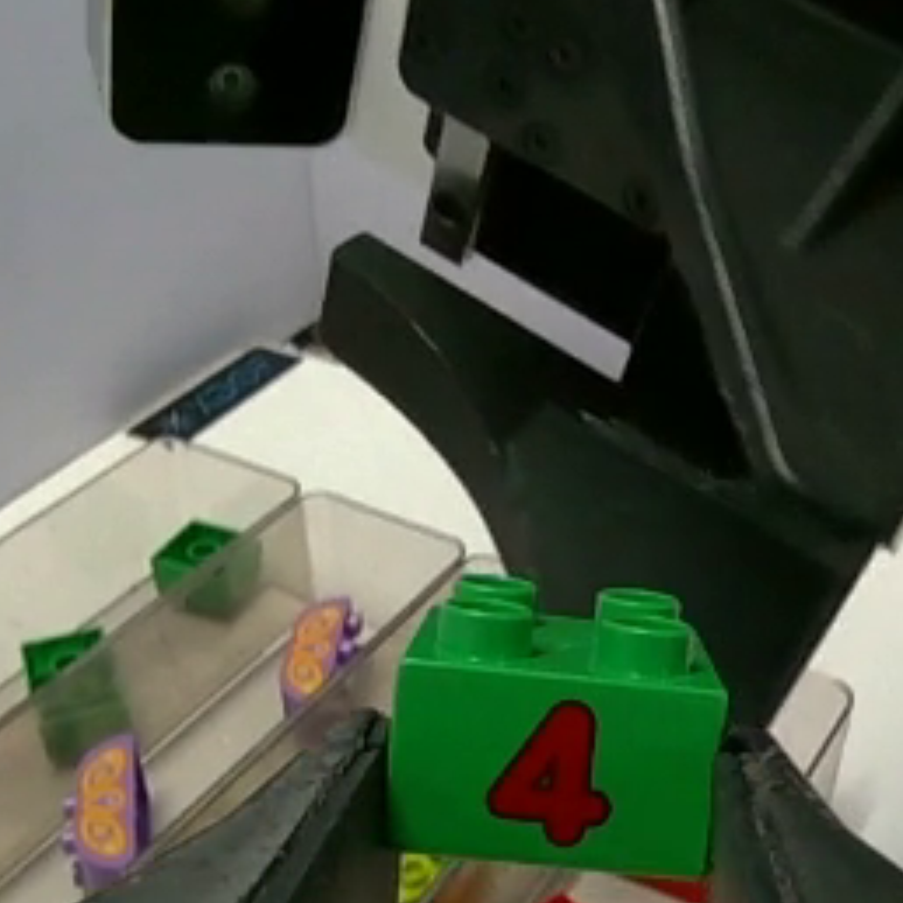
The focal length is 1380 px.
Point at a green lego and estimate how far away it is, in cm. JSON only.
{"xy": [554, 740], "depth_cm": 12.9}
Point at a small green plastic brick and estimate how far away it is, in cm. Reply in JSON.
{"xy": [215, 596], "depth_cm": 52.3}
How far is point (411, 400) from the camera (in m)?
0.223
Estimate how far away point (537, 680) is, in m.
0.128
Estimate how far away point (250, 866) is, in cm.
10.0
